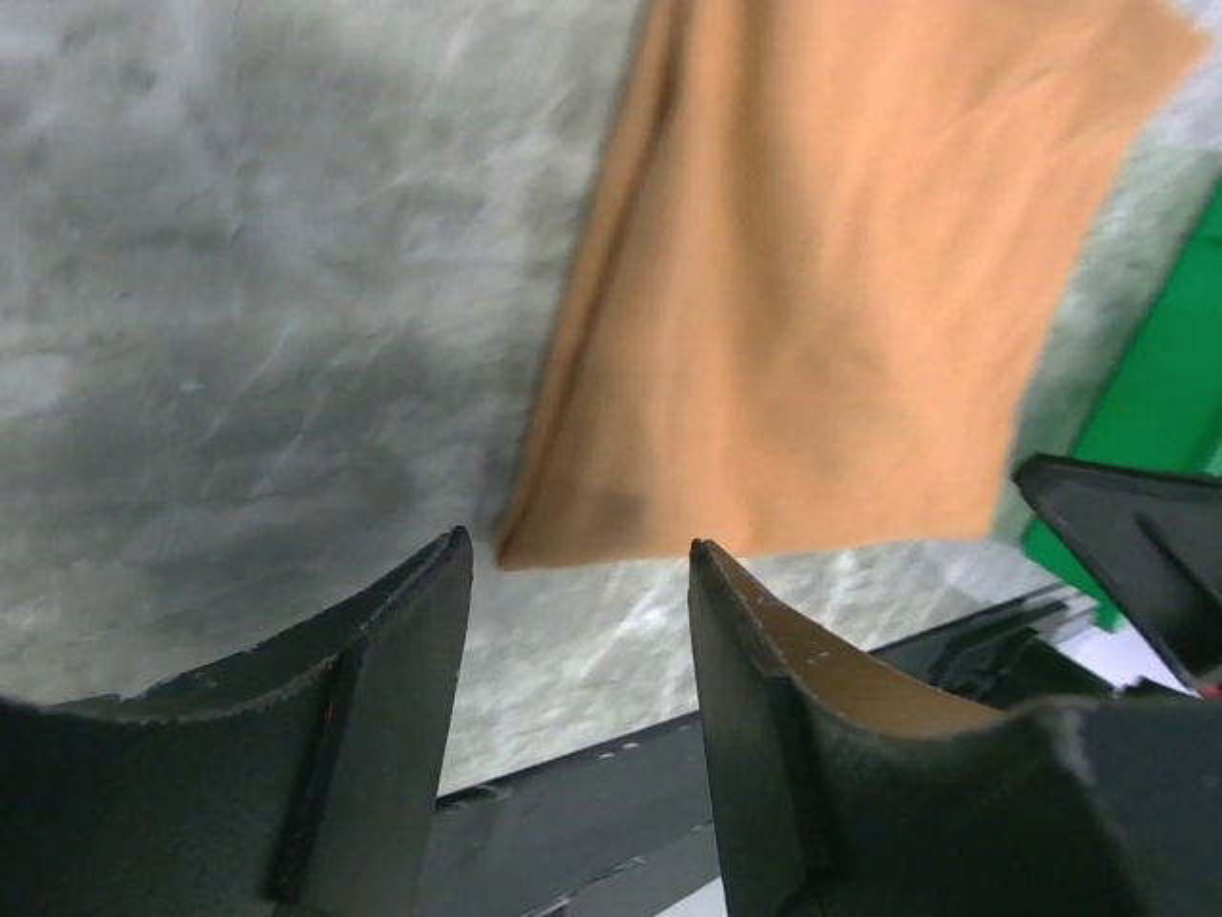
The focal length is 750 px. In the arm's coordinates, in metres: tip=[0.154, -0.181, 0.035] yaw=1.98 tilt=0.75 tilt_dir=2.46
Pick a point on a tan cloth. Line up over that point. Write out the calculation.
Tan cloth: pixel (850, 191)
Going straight down, the gripper lands at: (512, 497)
Gap right in the image ≈ 0.072 m
Gap up in the image ≈ 0.059 m
Image right, in the arm's axes = (cos(yaw), sin(yaw)) = (cos(1.98), sin(1.98)) = (-0.398, 0.917)
Image up, in the arm's axes = (-sin(yaw), cos(yaw)) = (-0.917, -0.398)
Move = gap right × image right + gap up × image up = 0.072 × (-0.398, 0.917) + 0.059 × (-0.917, -0.398) = (-0.083, 0.043) m
New position = tip + move = (0.154, -0.181) + (-0.083, 0.043) = (0.071, -0.138) m
Length of the move = √((-0.083)² + 0.043²) = 0.093 m
Lined up before moving (within 0.02 m)? 0.093 ≥ 0.02, so no
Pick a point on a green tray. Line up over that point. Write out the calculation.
Green tray: pixel (1156, 419)
Going straight down, the gripper lands at: (512, 497)
Gap right in the image ≈ 0.350 m
Gap up in the image ≈ -0.085 m (as if seen from straight overhead; perspective puts the point's pixel above the landing spot)
Image right, in the arm's axes = (cos(yaw), sin(yaw)) = (cos(1.98), sin(1.98)) = (-0.398, 0.917)
Image up, in the arm's axes = (-sin(yaw), cos(yaw)) = (-0.917, -0.398)
Move = gap right × image right + gap up × image up = 0.350 × (-0.398, 0.917) + (-0.085) × (-0.917, -0.398) = (-0.061, 0.355) m
New position = tip + move = (0.154, -0.181) + (-0.061, 0.355) = (0.093, 0.174) m
Length of the move = √((-0.061)² + 0.355²) = 0.360 m
Lined up before moving (within 0.02 m)? 0.360 ≥ 0.02, so no
